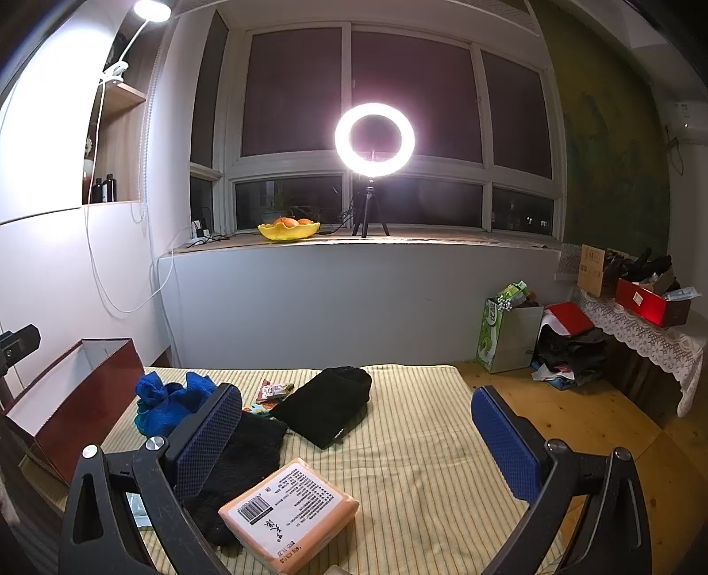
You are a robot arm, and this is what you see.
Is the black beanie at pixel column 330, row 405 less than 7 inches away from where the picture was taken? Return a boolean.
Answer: False
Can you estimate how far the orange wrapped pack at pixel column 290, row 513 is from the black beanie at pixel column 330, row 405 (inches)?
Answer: 7.3 inches.
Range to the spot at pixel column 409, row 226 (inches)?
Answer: 61.3 inches.
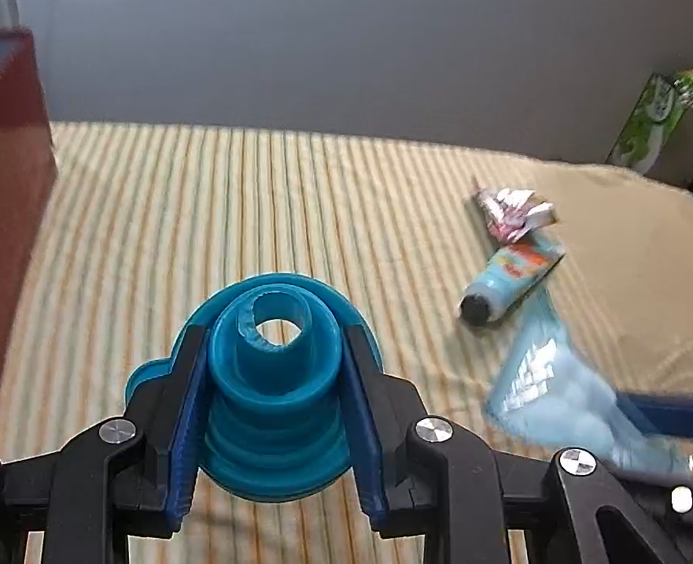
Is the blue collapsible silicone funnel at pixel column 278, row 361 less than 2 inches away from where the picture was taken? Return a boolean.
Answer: False
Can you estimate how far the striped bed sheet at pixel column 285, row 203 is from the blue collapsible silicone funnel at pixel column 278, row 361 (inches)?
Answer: 7.9 inches.
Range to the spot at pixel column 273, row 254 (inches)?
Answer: 10.1 inches.
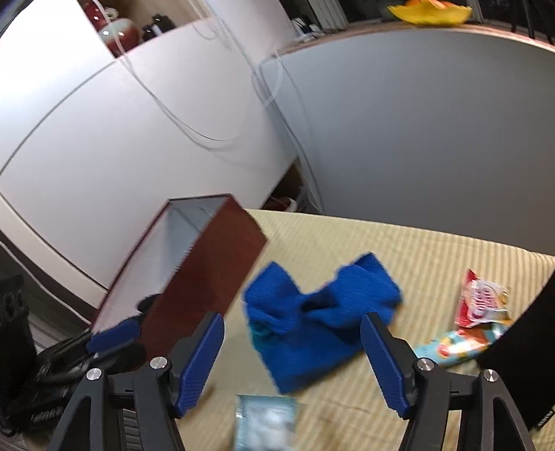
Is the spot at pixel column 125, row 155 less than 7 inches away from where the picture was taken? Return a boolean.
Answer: False
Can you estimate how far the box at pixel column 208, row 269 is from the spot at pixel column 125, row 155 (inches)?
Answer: 10.9 inches.
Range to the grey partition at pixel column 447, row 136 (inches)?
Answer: 16.9 inches.
